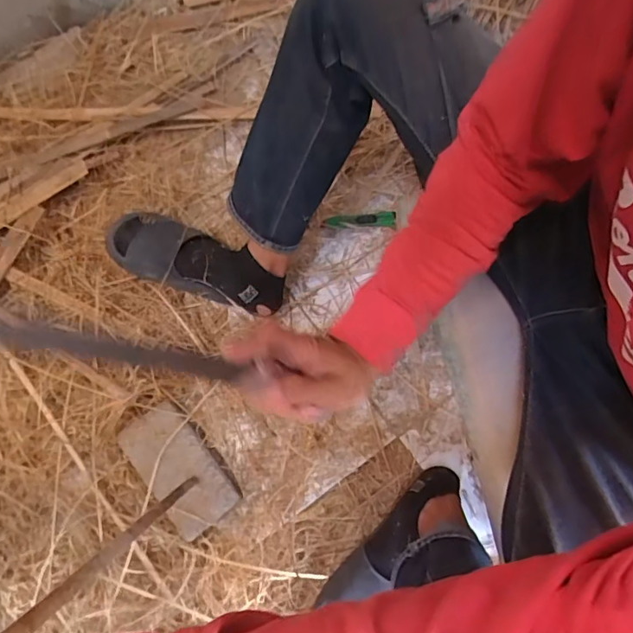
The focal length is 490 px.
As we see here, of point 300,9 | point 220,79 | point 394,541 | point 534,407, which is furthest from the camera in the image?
point 220,79

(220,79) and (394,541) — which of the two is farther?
(220,79)

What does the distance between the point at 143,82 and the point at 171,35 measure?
0.119 metres

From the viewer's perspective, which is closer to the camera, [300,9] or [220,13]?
[300,9]

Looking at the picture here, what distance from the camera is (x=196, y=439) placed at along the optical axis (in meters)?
0.803

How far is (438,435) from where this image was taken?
845 mm

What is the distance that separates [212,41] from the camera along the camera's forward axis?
1.017 metres

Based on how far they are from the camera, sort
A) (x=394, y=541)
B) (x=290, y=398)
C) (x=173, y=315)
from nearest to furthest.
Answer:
(x=290, y=398) → (x=394, y=541) → (x=173, y=315)

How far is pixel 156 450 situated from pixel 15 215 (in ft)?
1.694

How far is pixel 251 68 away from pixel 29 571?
3.313 ft

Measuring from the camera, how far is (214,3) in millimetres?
1027

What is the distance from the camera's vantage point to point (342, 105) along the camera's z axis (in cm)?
59.9

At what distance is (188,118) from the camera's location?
3.163 feet

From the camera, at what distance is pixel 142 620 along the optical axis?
0.777m

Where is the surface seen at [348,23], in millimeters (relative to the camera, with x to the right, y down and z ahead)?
(34, -317, 526)

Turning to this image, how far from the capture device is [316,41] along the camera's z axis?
21.58 inches

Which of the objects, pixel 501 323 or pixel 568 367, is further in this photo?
pixel 501 323

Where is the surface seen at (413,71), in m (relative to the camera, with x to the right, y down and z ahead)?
(0.104, -0.262, 0.520)

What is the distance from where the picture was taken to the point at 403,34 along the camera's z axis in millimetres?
518

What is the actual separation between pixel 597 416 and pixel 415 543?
0.983ft

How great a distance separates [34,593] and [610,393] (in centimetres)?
86.6

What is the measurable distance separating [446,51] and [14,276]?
0.803 m

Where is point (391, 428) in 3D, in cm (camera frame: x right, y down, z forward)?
(12.9, 19.4, 84.4)
